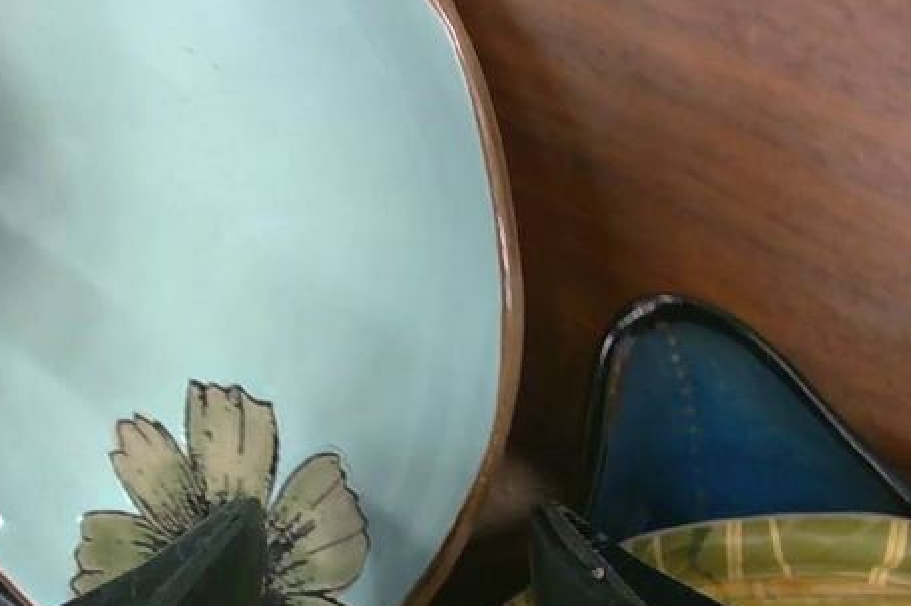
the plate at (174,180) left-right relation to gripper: Left.
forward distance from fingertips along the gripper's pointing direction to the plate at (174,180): 75 mm.
